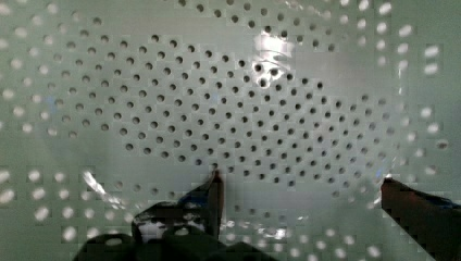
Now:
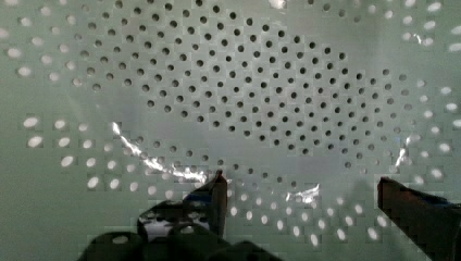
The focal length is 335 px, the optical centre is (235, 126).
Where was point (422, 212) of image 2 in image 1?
on the gripper
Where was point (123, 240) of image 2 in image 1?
on the gripper
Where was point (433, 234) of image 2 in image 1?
on the gripper
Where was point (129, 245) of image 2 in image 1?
on the gripper
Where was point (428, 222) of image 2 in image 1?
on the gripper
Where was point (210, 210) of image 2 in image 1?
on the gripper
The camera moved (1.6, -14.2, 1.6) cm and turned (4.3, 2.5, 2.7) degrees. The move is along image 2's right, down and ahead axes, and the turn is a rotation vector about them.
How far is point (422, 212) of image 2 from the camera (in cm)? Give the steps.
Match in image 1: it moves with the camera, so can't triangulate
Depth by eye ≈ 13.5 cm
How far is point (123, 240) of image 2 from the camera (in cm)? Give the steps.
Match in image 1: it moves with the camera, so can't triangulate
Depth by eye ≈ 9.6 cm
